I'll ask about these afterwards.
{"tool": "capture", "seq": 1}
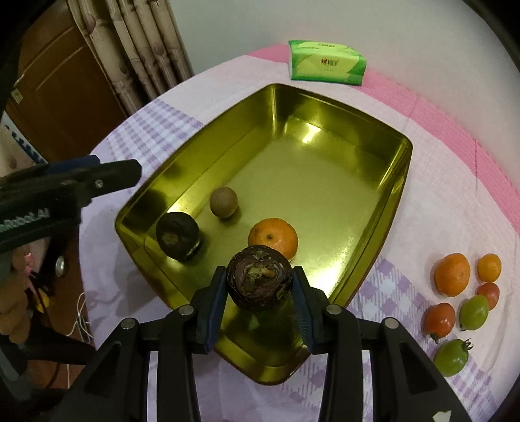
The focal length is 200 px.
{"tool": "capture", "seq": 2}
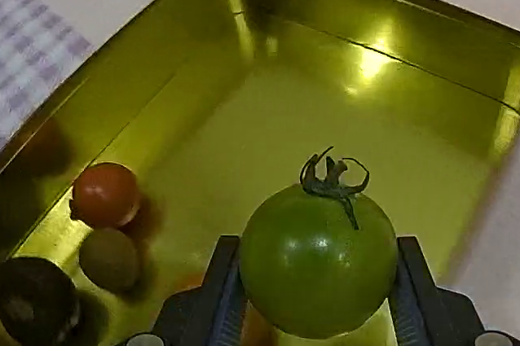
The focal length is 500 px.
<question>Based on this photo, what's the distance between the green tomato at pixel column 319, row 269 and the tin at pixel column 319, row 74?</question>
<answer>163 millimetres</answer>
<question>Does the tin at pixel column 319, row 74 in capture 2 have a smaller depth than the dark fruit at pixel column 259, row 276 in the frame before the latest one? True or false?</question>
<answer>false</answer>
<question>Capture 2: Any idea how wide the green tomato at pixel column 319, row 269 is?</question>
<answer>36 millimetres</answer>
